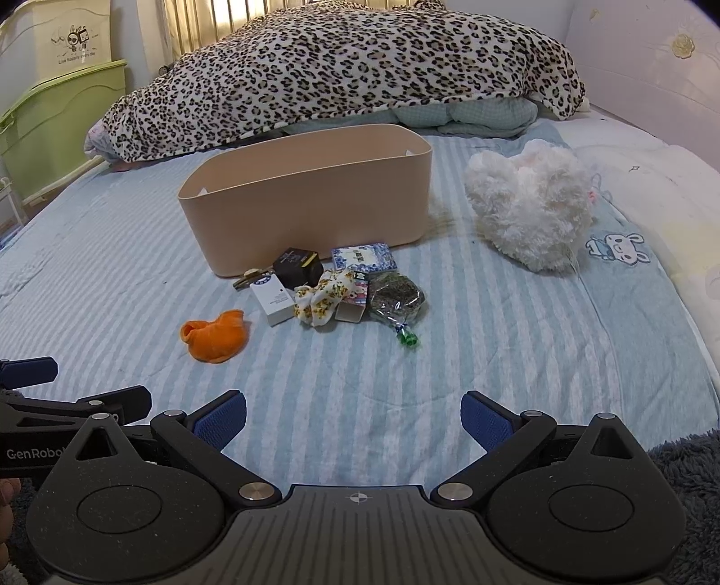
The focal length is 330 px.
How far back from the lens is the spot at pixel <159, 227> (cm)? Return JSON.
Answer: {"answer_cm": 49.8}
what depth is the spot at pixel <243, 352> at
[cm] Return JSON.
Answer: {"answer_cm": 29.7}
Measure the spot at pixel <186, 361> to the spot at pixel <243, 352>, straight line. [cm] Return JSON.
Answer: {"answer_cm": 6.0}
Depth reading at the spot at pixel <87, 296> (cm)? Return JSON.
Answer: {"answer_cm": 37.9}
